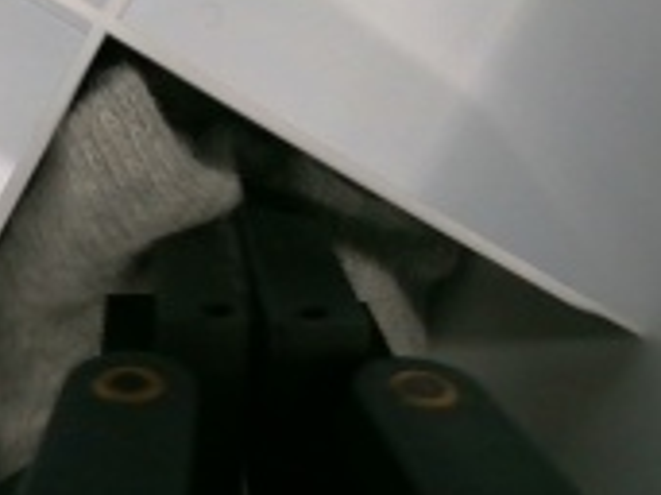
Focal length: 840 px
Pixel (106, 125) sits 9 centimetres from the camera.
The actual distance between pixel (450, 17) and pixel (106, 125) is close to 6 centimetres.
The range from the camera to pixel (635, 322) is 9 centimetres.
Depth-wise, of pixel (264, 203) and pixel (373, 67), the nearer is pixel (264, 203).
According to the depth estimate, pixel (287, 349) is 7 centimetres from the camera.
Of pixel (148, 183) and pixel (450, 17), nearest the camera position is pixel (148, 183).
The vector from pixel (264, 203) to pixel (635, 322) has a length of 4 centimetres.
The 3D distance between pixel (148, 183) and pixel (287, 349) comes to 3 centimetres.
